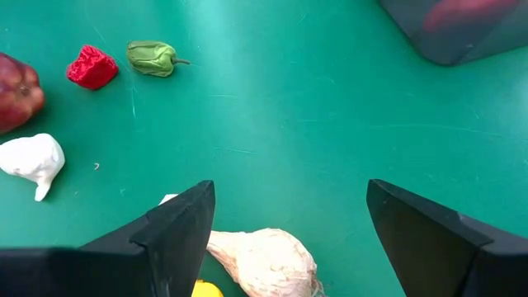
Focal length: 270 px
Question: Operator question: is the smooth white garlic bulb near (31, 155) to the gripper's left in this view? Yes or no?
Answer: Yes

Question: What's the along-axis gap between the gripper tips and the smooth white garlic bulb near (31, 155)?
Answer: 6.4 cm

